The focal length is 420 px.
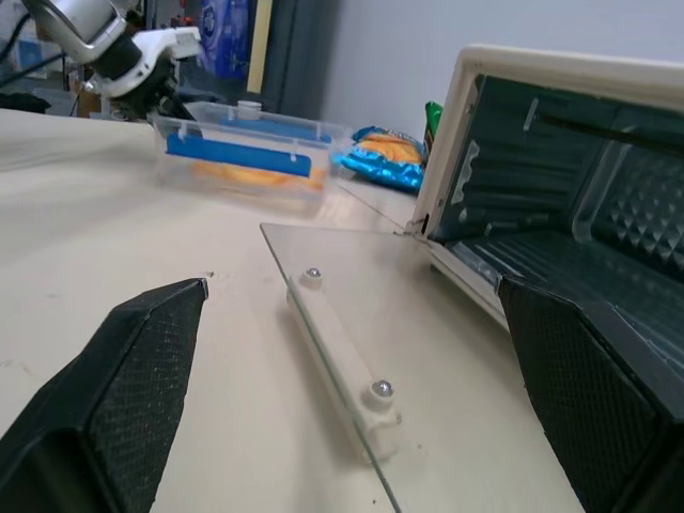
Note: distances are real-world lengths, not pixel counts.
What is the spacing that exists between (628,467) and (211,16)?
116.1 centimetres

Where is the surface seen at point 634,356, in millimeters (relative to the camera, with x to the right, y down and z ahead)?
(45, 15, 63)

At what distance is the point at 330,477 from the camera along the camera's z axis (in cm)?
18.4

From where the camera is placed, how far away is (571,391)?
0.237 feet

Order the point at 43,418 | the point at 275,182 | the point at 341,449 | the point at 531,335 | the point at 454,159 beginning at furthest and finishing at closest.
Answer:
the point at 275,182 → the point at 454,159 → the point at 341,449 → the point at 531,335 → the point at 43,418

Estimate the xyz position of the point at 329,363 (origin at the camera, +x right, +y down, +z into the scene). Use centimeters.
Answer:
(-0.3, 5.7, 21.9)

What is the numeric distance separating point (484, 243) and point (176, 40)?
0.37 m

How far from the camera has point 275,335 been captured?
0.27 m

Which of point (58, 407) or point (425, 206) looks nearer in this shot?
point (58, 407)

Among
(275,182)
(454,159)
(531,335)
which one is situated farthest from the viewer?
(275,182)

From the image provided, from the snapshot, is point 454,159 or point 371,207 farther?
point 371,207

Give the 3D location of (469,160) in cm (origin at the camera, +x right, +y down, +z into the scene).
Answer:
(11.2, -7.8, 35.5)

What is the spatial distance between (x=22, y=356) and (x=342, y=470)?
17.8 cm

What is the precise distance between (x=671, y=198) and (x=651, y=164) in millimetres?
38

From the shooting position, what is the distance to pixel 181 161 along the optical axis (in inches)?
18.57

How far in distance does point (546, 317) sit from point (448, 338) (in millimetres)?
217

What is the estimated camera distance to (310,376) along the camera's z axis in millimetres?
238

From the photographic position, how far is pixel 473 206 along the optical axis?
0.38 m

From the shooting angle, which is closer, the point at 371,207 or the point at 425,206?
the point at 425,206

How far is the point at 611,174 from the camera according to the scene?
0.42 m

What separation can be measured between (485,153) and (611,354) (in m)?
0.32

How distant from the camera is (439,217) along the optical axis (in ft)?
1.21

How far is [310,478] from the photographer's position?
0.600 ft
